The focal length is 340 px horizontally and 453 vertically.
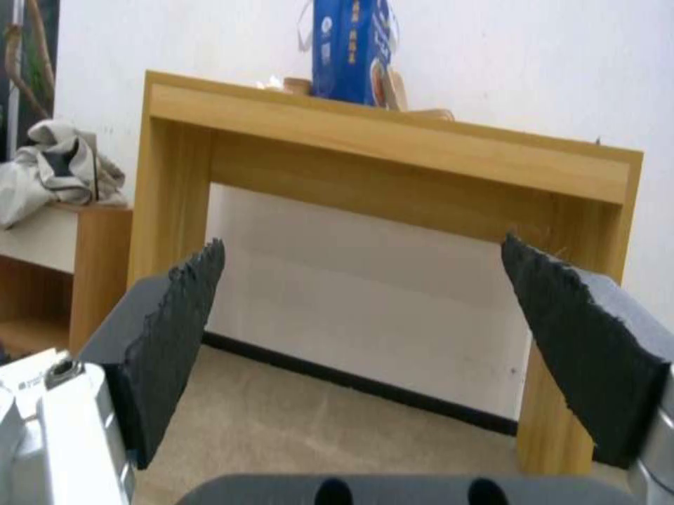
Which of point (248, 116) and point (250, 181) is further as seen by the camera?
point (250, 181)

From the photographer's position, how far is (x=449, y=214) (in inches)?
50.56

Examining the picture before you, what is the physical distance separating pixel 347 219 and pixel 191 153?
644 mm

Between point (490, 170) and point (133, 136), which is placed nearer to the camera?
point (490, 170)

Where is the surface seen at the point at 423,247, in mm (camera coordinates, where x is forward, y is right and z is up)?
(1447, 360, 21)

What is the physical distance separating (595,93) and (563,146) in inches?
22.00

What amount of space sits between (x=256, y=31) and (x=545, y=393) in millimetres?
1459

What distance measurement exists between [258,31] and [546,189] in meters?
1.13

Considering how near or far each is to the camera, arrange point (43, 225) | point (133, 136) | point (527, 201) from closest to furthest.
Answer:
point (43, 225)
point (527, 201)
point (133, 136)

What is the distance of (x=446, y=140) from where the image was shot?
942 mm

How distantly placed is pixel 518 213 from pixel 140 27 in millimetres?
1622

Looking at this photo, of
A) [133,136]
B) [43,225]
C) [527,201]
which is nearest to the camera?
[43,225]

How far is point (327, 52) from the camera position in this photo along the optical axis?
116.0cm

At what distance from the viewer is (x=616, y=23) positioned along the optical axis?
123.6 cm

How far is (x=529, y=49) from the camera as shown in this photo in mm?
1292

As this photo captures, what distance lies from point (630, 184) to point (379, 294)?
2.880 feet

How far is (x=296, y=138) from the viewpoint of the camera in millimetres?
938

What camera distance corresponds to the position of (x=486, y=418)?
4.607 ft

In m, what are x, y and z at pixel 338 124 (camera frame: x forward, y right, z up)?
(0.947, 0.001, 0.270)

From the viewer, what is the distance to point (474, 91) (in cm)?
134.3

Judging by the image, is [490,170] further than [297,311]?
No

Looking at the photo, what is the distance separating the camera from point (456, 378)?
142.9 centimetres

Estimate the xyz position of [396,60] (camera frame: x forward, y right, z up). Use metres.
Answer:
(1.392, 0.236, 0.594)
